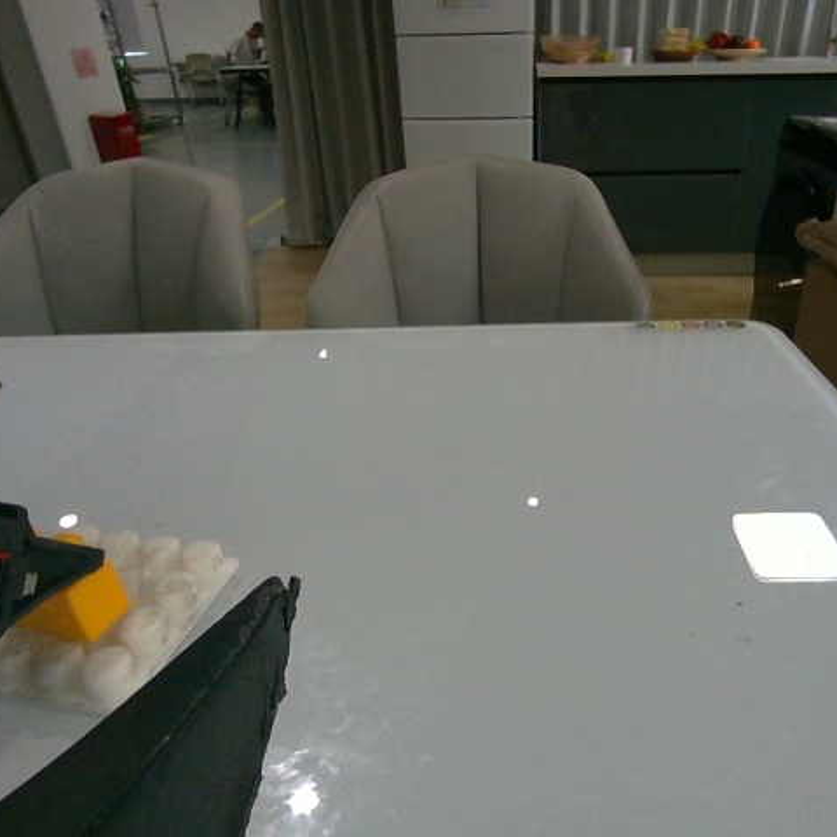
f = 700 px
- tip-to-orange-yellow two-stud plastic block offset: left: 23.7 cm, down: 21.1 cm, forward: 20.1 cm
